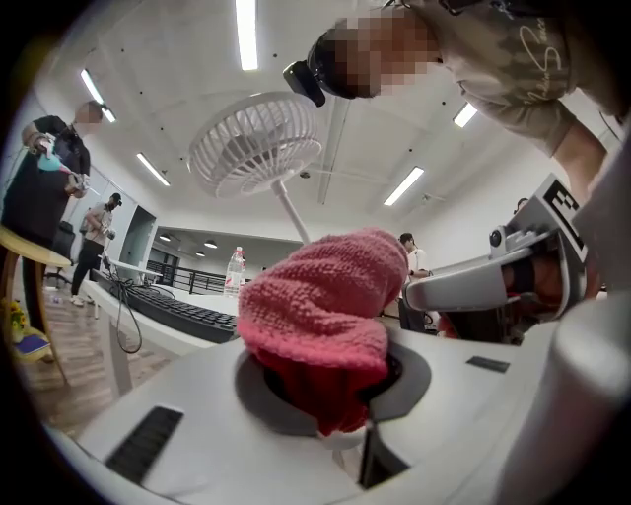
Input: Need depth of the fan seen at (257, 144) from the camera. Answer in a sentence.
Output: Relative to the camera, the fan seen at (257, 144) sits at a depth of 0.09 m.
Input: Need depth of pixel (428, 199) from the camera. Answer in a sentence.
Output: Relative to the camera, pixel (428, 199) sits at a depth of 2.84 m.
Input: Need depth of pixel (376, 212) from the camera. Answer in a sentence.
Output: Relative to the camera, pixel (376, 212) sits at a depth of 4.17 m.
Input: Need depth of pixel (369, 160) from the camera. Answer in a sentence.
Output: Relative to the camera, pixel (369, 160) sits at a depth of 2.72 m.
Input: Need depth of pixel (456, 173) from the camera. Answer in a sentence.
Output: Relative to the camera, pixel (456, 173) sits at a depth of 2.27 m.
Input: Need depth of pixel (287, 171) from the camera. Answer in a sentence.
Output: Relative to the camera, pixel (287, 171) sits at a depth of 0.14 m.
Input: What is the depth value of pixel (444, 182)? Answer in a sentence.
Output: In camera coordinates, pixel (444, 182) has a depth of 2.62 m.
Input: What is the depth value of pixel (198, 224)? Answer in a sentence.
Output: From the lens, pixel (198, 224) is about 3.30 m away.
